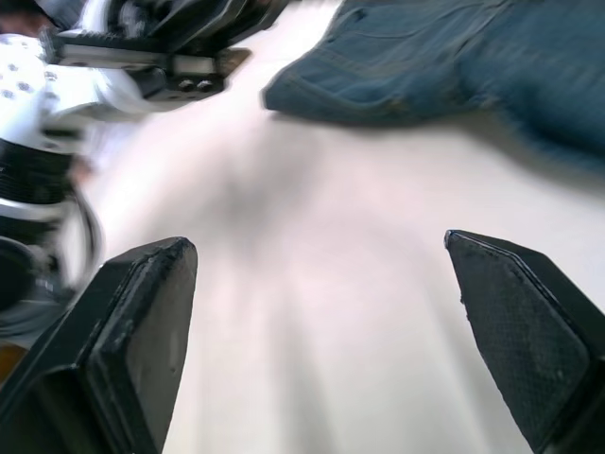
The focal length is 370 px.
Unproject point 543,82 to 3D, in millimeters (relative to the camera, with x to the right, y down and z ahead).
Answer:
(123, -71, 184)

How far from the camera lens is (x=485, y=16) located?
0.783 feet

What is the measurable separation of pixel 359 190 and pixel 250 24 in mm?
118

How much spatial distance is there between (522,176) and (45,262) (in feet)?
1.014

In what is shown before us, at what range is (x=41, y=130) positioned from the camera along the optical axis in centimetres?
22.8

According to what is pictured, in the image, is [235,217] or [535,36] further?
[235,217]

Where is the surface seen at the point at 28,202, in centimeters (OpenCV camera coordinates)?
(-18.0, -1.4, 24.3)

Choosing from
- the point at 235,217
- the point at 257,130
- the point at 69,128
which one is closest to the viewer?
the point at 69,128

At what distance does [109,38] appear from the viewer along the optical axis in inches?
5.91

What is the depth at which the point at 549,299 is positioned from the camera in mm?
63

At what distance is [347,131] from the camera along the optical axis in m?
0.293

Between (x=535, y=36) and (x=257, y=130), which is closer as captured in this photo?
(x=535, y=36)

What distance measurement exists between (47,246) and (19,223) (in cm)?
2.7

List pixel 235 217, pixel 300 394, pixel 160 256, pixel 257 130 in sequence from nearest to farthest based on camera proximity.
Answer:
pixel 160 256
pixel 300 394
pixel 235 217
pixel 257 130

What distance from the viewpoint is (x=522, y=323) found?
0.224 feet

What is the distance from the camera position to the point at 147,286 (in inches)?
2.58

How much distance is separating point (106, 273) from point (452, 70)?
223 millimetres

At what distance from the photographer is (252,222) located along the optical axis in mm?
288

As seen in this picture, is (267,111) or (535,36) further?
(267,111)

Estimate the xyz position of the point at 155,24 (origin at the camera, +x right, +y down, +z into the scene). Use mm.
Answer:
(-62, -86, 158)

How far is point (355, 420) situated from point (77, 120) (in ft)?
0.779

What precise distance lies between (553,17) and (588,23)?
0.066 feet

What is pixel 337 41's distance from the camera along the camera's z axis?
15.17 inches
